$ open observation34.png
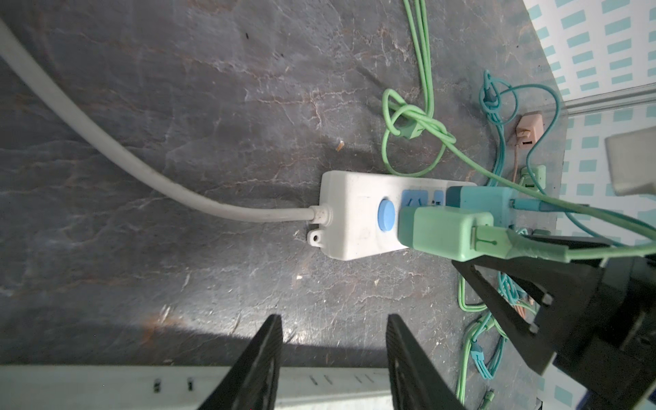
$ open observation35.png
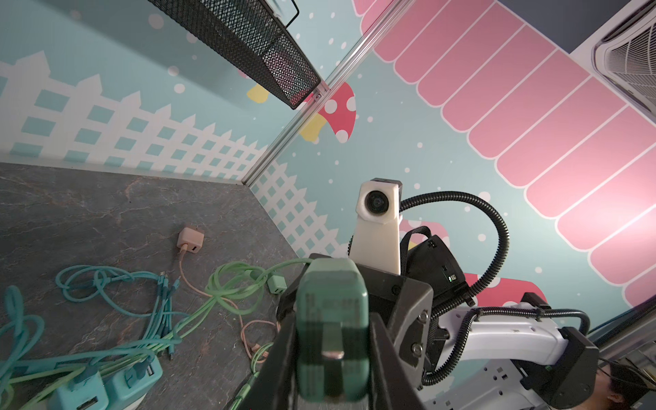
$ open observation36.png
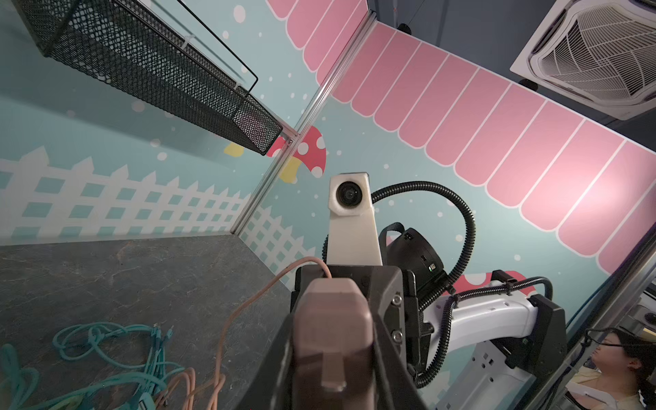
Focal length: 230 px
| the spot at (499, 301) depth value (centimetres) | 34.7 |
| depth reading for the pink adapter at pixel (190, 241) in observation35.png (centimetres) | 45.9 |
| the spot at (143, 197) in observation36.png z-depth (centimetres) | 56.6 |
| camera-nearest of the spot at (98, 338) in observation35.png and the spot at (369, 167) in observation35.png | spot at (98, 338) in observation35.png |
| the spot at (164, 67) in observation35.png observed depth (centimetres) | 43.4 |
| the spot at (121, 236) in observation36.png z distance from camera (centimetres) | 57.1 |
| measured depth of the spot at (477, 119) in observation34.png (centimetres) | 29.3 |
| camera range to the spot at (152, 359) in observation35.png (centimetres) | 21.9 |
